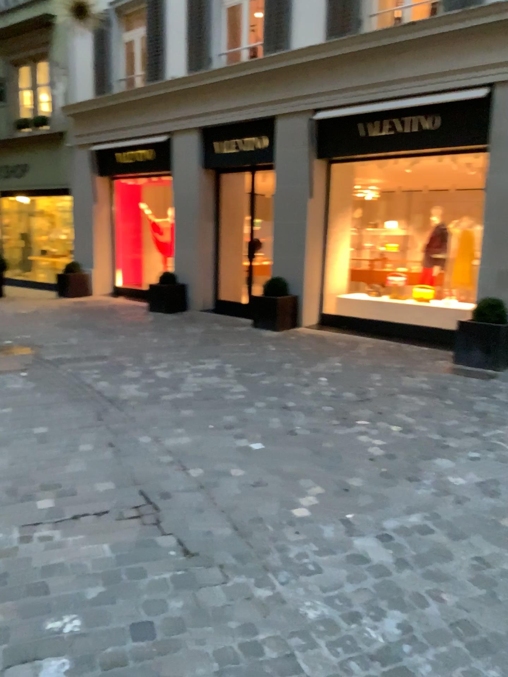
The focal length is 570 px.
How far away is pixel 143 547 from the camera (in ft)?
8.02

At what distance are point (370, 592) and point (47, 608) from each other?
1.19 m

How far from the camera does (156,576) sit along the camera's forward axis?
2.24m

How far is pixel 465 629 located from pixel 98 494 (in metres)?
1.83

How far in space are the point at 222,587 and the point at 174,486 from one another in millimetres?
945

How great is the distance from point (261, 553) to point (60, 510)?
1.02m

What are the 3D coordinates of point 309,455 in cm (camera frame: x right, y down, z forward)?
(36, 78, 355)

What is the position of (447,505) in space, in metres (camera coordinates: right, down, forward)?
(1.00, 0.89, 2.90)

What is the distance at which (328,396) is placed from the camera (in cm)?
485

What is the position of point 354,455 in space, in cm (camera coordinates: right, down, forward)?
(64, 78, 356)

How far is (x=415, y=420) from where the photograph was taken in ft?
13.9

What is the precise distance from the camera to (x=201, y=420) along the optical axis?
4191 mm

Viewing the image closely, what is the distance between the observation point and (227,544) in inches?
98.1

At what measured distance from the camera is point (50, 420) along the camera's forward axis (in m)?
4.06

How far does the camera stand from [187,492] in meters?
3.01

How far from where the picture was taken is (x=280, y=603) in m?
2.10

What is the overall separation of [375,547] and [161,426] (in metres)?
1.99
